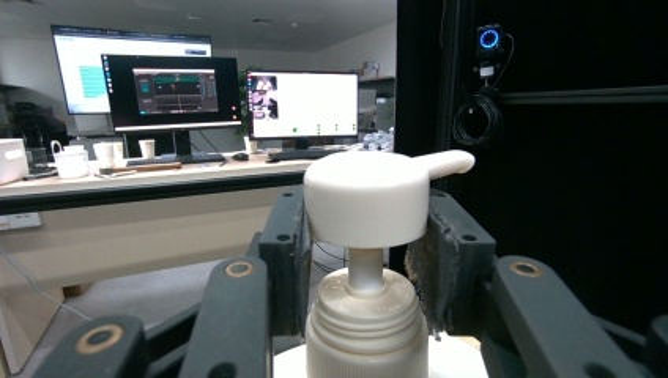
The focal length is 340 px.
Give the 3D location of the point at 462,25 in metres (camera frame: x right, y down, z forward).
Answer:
(0.424, -0.530, 1.105)

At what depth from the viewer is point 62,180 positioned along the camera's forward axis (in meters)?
1.24

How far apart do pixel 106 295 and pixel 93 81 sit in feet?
9.50

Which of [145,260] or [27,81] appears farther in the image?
[27,81]

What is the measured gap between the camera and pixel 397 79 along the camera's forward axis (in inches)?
48.28

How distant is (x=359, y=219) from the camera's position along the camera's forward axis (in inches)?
3.12

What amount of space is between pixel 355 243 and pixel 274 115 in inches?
70.53

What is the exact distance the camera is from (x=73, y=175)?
4.373 feet

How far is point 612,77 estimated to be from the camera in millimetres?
852

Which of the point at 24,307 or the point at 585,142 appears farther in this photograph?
the point at 24,307

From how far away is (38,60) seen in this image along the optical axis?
4050 mm

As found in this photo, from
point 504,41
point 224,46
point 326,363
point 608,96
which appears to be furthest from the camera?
point 224,46

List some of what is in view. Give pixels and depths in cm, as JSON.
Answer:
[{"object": "white pump bottle", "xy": [366, 314], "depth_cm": 8.4}]

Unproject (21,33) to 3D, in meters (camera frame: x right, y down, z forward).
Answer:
(-3.671, -1.825, 4.007)

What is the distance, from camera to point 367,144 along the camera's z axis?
1.94 m

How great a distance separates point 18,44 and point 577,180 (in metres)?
5.58

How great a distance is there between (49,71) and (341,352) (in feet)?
18.02

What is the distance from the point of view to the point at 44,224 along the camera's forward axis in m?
1.26
